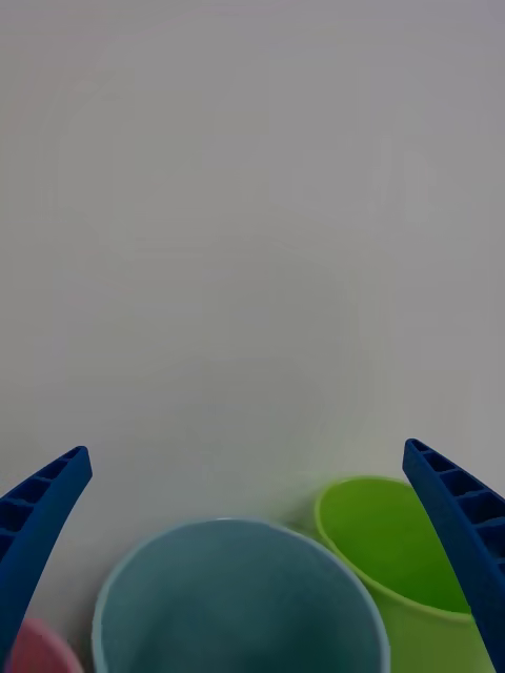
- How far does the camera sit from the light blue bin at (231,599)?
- The depth of the light blue bin at (231,599) is 31.1 centimeters.
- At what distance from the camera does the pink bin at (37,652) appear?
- The distance between the lens and the pink bin at (37,652) is 20.7 centimeters.
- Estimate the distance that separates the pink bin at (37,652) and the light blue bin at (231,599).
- The estimated distance from the light blue bin at (231,599) to the pink bin at (37,652) is 14.5 centimeters.
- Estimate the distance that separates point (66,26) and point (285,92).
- The actual distance between point (66,26) and point (285,92) is close to 13.4 centimeters.
